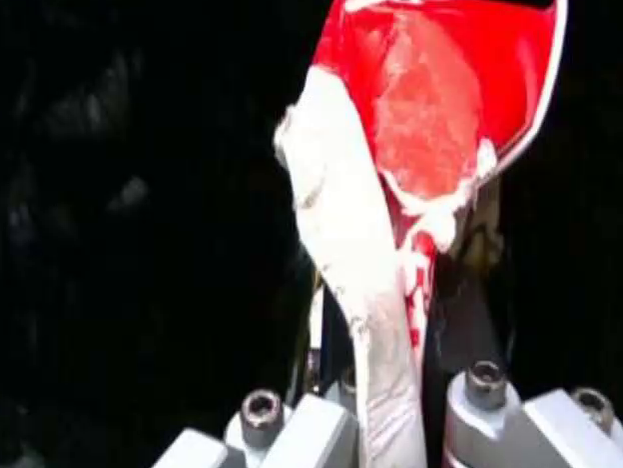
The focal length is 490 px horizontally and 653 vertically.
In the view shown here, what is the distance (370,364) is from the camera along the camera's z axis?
90 millimetres

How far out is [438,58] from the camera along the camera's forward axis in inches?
4.58

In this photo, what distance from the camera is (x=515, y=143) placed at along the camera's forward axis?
116mm

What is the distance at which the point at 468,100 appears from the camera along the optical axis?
11.3cm

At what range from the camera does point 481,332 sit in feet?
0.331

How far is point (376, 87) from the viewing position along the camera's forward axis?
0.378 ft

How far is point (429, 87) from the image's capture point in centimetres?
11.4

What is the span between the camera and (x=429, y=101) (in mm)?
113
